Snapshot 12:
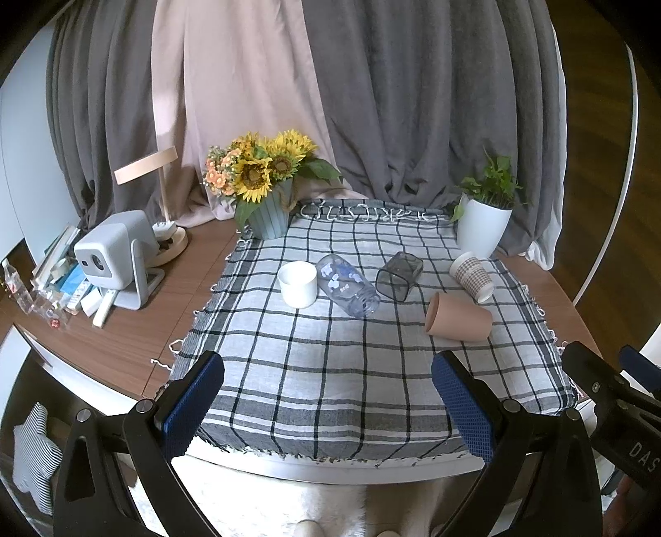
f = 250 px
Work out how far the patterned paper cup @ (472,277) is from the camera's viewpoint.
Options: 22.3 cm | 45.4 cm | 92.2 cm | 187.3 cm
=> 45.4 cm
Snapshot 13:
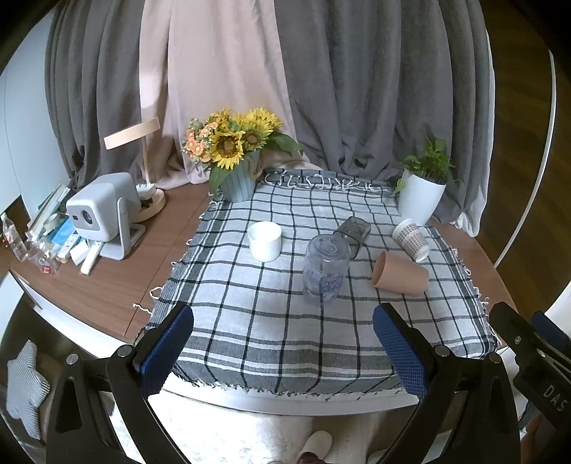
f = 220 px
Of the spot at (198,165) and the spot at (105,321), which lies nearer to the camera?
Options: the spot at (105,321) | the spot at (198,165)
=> the spot at (105,321)
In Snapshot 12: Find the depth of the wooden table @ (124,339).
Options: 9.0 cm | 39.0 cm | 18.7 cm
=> 39.0 cm
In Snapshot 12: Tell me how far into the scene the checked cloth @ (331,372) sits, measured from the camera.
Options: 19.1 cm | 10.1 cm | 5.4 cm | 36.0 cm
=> 36.0 cm
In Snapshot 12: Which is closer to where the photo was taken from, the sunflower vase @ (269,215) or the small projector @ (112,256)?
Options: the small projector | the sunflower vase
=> the small projector
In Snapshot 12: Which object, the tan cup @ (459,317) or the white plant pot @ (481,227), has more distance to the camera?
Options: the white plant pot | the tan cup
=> the white plant pot
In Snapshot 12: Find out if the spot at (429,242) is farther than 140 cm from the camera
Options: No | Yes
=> No
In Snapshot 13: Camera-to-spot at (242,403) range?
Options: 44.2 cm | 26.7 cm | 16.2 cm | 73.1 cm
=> 44.2 cm
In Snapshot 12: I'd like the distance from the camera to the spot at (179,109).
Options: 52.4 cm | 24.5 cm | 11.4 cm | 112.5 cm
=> 52.4 cm
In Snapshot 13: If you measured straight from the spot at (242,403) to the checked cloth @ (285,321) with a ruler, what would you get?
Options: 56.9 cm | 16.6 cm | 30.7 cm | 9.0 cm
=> 30.7 cm
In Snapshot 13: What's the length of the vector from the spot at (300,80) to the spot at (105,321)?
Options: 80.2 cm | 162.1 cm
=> 80.2 cm
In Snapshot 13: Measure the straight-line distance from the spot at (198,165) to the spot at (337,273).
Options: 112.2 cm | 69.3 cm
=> 69.3 cm
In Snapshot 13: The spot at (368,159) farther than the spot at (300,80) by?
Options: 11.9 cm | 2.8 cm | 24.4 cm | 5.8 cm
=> 11.9 cm
